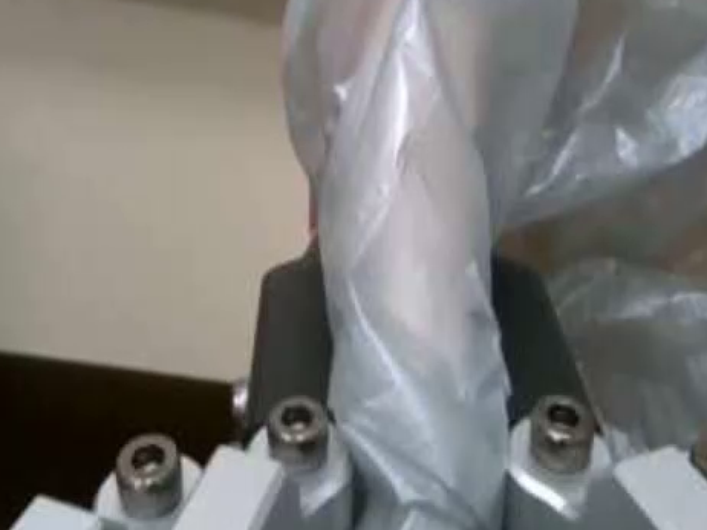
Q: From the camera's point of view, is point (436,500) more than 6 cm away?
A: Yes
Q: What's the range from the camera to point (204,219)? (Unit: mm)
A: 328 mm
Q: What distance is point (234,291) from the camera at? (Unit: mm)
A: 339 mm
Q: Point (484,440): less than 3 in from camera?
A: No
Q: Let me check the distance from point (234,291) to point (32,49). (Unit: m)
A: 0.114 m
